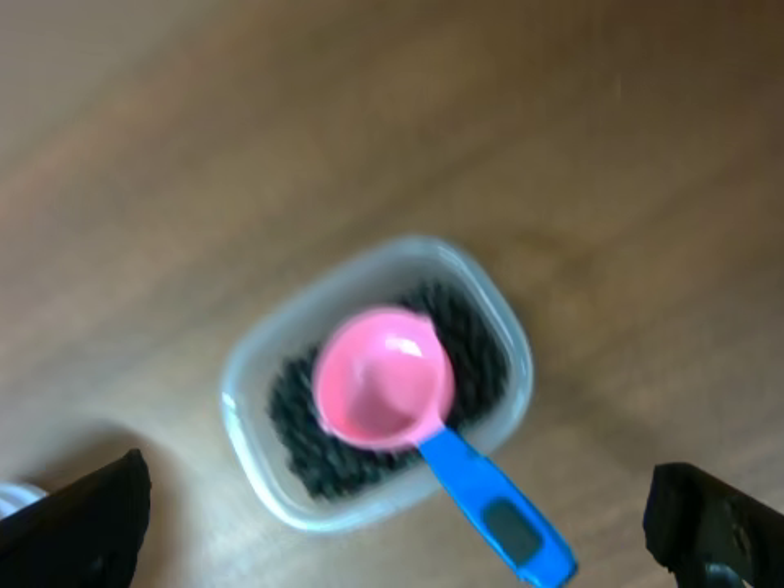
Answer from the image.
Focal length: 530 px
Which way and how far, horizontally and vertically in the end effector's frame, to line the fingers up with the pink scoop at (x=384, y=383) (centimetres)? left 1.3cm; down 9.5cm
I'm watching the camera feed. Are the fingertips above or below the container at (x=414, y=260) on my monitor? below
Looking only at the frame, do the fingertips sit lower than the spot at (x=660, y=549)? no
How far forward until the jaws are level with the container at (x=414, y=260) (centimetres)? about 19.6cm
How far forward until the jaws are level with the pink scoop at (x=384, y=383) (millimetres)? about 174mm
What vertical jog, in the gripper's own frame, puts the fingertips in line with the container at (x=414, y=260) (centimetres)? down 3.2cm
